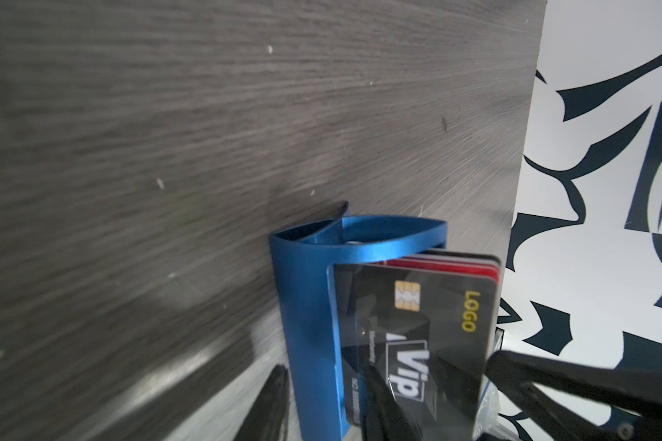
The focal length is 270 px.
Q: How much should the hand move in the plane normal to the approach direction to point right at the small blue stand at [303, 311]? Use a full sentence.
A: To line the gripper up with the small blue stand at [303, 311] in its own frame, it should move 0.4cm left and 2.4cm up.
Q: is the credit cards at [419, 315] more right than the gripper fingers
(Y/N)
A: Y.
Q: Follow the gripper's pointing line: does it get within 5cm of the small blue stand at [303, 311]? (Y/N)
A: Y.
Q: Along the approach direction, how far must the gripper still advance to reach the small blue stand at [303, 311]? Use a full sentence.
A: Moving straight along its axis, the tool tip reaches the level of the small blue stand at [303, 311] after 0.9cm.
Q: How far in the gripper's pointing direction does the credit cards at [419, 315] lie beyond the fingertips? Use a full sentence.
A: The gripper's remaining advance to be level with the credit cards at [419, 315] is 0.6cm.
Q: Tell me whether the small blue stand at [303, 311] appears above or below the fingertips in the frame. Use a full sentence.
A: The small blue stand at [303, 311] appears above the fingertips in the frame.
